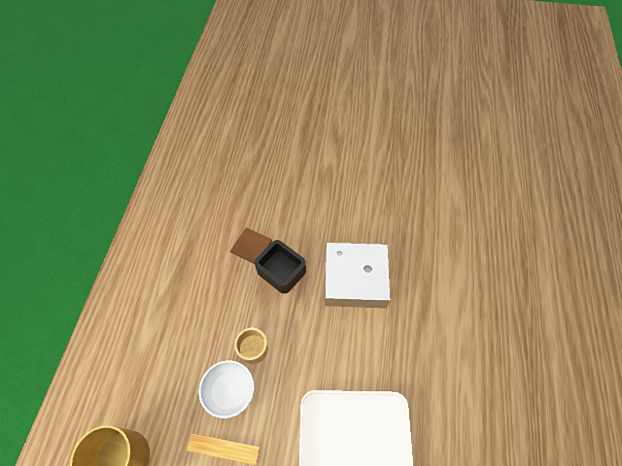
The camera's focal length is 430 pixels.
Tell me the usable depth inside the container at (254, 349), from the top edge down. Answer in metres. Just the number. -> 0.029
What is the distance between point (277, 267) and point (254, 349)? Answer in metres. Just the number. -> 0.157
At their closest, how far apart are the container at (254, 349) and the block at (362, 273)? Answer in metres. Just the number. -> 0.119
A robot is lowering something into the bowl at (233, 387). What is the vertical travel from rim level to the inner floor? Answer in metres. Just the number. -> 0.024
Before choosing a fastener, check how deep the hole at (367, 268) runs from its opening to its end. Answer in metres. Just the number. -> 0.012
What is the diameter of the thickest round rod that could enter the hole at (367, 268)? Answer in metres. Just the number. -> 0.015
